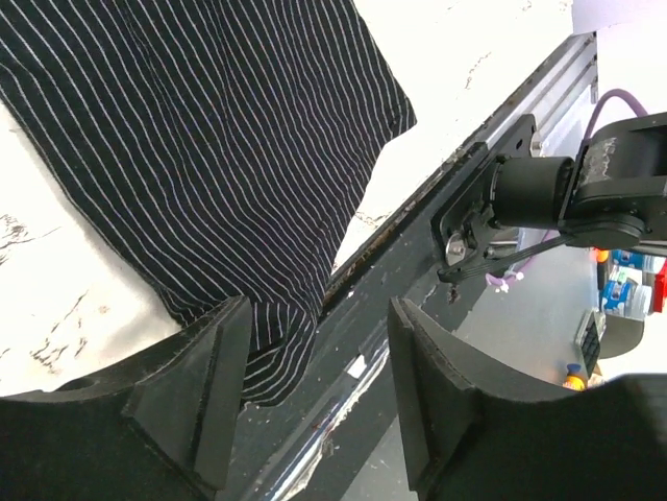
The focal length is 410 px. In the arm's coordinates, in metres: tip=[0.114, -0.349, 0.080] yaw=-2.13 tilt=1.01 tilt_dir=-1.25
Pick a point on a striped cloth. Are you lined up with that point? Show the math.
Striped cloth: at (214, 130)
Going straight down, the gripper lands at: (229, 281)
Offset right in the image ~ -0.002 m
Offset up in the image ~ 0.068 m
Image right, in the arm's axes = (cos(yaw), sin(yaw)) = (cos(-2.13), sin(-2.13)) = (-0.531, -0.848)
Image up, in the arm's axes = (-sin(yaw), cos(yaw)) = (0.848, -0.531)
Move = offset right * image right + offset up * image up = -0.002 * (-0.531, -0.848) + 0.068 * (0.848, -0.531) = (0.059, -0.034) m
New position = tip + move = (0.114, -0.349) + (0.059, -0.034) = (0.173, -0.383) m
Length of the move = sqrt(0.059**2 + (-0.034)**2) = 0.068 m
Lined up (within 0.02 m)? 0.068 >= 0.02, so no
